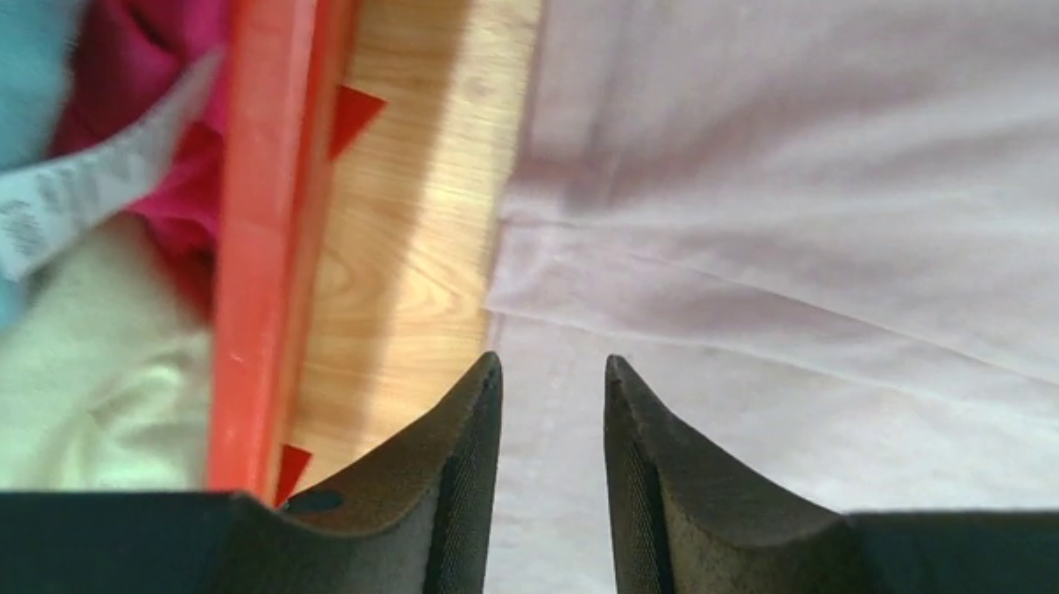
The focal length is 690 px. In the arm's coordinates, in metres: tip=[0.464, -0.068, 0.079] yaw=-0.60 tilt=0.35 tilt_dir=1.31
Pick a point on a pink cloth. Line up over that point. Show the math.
Pink cloth: pixel (156, 11)
Spot straight below the gripper: (579, 242)
Error right in the image ~ -0.058 m
Error up in the image ~ 0.076 m
Image right, in the arm's axes = (cos(yaw), sin(yaw)) = (cos(-0.60), sin(-0.60)) = (0.825, -0.565)
Image up, in the arm's axes = (-sin(yaw), cos(yaw)) = (0.565, 0.825)
Move = error right * image right + error up * image up = -0.058 * (0.825, -0.565) + 0.076 * (0.565, 0.825) = (-0.005, 0.095) m
Target = tip + move = (0.464, -0.068) + (-0.005, 0.095) = (0.459, 0.027) m
Distance to move = sqrt((-0.005)**2 + 0.095**2) = 0.095 m
Lined up already (within 0.02 m)? 0.095 >= 0.02, so no
